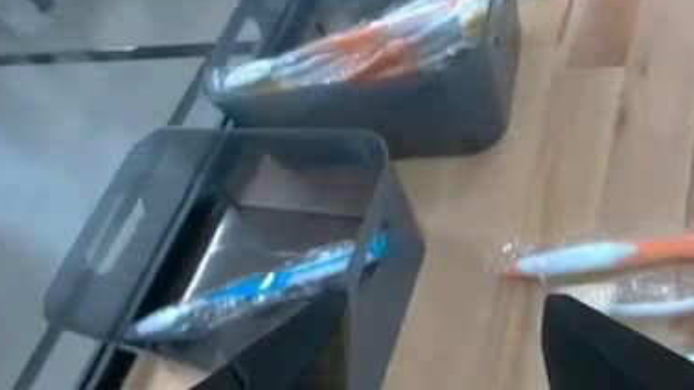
hmm, the blue toothbrush near (260, 280)... left of my hand or right?
Left
how far forward must the claw go to be level with the blue toothbrush near (260, 280)
Approx. 0.238 metres
